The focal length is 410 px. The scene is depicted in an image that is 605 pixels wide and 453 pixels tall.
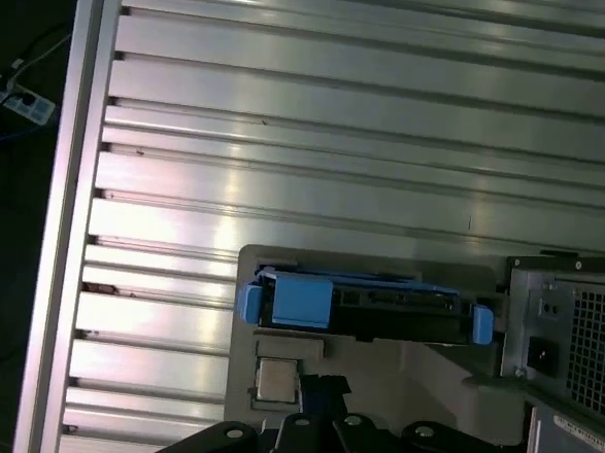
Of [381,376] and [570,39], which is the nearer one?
[381,376]

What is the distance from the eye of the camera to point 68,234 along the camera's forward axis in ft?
1.117

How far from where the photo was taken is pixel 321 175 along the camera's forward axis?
0.354 m

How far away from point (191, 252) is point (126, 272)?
57 millimetres

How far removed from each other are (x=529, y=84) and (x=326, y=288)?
30.1 cm

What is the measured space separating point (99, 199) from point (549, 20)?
1.392 feet

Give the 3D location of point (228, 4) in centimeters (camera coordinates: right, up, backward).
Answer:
(-6.5, 19.4, -35.7)

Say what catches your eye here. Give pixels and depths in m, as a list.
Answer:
- disk [390, 312]: 0.192 m

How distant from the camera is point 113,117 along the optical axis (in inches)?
13.64

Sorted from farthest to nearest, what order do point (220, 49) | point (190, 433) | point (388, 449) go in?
point (220, 49)
point (190, 433)
point (388, 449)

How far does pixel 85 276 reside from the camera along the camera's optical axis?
13.28 inches

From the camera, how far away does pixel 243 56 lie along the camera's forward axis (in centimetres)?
35.5

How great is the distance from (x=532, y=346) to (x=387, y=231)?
14.6 centimetres

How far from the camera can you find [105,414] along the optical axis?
333mm

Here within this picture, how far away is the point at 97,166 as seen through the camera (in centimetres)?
34.6

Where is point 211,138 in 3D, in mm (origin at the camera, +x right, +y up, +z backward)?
(-78, 75, -351)

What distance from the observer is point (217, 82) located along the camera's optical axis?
353mm

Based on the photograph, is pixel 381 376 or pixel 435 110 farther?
pixel 435 110
